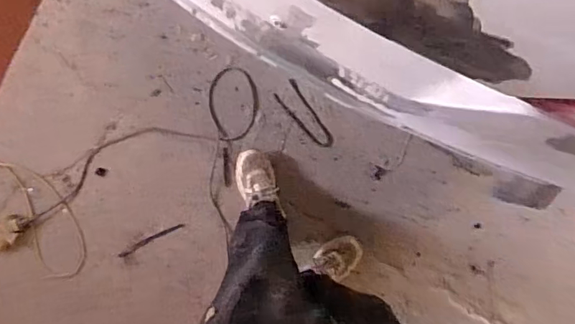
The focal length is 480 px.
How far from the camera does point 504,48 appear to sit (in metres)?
0.386

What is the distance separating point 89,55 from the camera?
1.505 m

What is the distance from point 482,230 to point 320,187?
503 mm

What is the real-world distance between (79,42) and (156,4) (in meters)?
0.269

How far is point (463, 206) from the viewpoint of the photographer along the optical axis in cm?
146.2

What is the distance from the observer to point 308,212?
142.4cm

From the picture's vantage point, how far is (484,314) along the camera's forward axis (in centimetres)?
144.9

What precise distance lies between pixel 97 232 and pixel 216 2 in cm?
98.2

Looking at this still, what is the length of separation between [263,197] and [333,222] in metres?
0.239

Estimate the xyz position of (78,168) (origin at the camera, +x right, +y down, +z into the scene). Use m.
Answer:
(-0.650, 0.021, 1.475)

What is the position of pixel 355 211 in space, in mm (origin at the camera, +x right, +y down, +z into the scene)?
(203, 149, 1433)

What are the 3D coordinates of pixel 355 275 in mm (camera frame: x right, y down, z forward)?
(198, 333, 1400)

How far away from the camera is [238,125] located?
147.3 cm

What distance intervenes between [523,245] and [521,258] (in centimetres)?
4.0

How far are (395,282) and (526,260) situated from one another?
407 mm

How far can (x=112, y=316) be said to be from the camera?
1.483m

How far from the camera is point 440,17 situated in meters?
0.386

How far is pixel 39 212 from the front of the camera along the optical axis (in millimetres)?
1462
